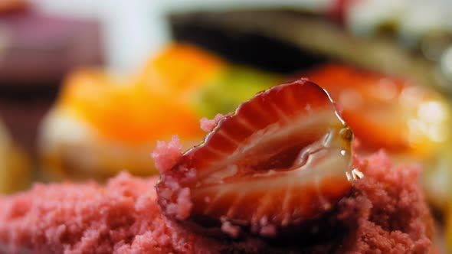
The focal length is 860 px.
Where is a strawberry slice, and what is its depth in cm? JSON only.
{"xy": [266, 162], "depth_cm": 13.3}
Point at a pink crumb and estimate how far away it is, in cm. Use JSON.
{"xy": [167, 154], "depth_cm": 13.3}
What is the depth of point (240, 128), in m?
0.132
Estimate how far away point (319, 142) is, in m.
0.131
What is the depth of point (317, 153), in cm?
13.0
